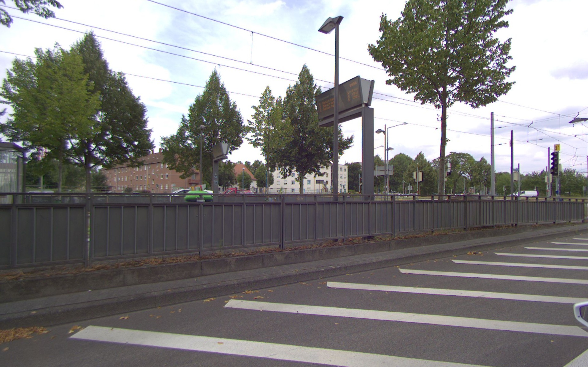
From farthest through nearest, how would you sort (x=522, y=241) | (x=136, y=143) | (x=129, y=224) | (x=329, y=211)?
(x=136, y=143), (x=522, y=241), (x=329, y=211), (x=129, y=224)

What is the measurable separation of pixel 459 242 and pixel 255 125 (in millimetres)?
14770

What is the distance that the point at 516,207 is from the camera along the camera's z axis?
983 cm

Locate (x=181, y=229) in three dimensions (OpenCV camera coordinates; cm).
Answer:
(-169, 63, 444)

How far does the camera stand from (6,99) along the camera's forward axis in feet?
39.6

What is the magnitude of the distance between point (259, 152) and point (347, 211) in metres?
25.6

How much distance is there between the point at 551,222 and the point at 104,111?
27046 millimetres

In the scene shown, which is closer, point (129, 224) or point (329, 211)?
point (129, 224)

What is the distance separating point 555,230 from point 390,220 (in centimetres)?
689

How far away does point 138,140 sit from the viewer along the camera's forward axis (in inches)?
916

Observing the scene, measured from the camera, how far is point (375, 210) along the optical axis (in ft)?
21.5

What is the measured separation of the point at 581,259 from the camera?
20.8 ft

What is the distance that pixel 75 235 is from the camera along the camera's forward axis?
12.5 ft

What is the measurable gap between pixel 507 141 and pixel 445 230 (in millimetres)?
4412

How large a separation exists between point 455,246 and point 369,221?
87.0 inches

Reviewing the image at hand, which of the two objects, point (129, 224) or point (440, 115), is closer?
point (129, 224)

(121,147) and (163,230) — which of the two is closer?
(163,230)

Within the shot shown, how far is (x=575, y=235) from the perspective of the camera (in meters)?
9.38

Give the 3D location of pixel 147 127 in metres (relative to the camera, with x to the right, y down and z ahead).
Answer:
(-13.13, -4.96, 26.69)

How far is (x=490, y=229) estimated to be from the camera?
8.70 meters

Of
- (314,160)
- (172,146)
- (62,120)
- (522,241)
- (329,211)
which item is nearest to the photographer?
(329,211)

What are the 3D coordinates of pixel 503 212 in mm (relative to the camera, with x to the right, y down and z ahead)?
(6412, 790, 9348)

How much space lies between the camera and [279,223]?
209 inches
